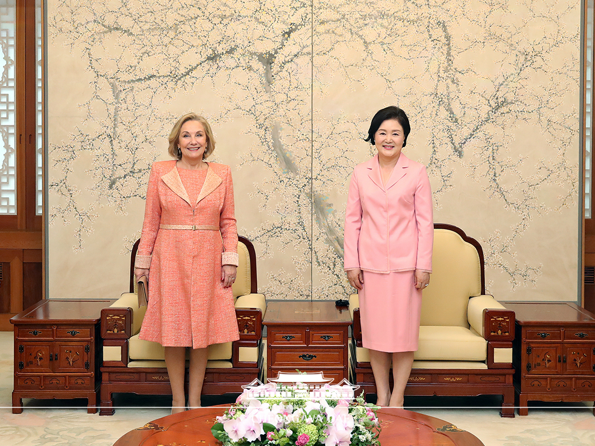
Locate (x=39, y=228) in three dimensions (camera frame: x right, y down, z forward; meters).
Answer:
(-2.04, 0.04, 5.23)

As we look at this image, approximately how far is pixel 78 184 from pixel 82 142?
0.30 m

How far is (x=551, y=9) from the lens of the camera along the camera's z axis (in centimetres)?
460

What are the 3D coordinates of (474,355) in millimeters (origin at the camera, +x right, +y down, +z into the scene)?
(900, 674, 3342)

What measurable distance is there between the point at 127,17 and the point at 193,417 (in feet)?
11.1

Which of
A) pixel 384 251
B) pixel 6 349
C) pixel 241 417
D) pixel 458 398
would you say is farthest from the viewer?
pixel 6 349

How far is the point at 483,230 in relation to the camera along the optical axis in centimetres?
472

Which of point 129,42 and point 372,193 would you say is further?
point 129,42

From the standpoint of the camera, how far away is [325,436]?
176 centimetres

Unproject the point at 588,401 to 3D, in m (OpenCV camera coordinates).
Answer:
(1.52, 0.93, 3.44)

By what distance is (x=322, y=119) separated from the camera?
185 inches

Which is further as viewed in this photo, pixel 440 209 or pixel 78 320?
pixel 440 209

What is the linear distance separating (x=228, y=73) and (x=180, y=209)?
187 centimetres

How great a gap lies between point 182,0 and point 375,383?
297cm

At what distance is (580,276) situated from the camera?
15.4 ft

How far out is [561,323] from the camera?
335cm

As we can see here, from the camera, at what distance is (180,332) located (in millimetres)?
3090

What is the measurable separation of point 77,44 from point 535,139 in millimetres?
3312

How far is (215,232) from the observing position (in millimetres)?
3155

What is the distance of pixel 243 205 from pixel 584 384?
2508mm

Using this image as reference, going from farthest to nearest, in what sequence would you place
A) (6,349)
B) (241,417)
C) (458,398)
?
(6,349) > (458,398) > (241,417)

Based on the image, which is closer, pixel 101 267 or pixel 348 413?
pixel 348 413

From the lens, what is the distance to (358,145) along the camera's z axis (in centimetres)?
470
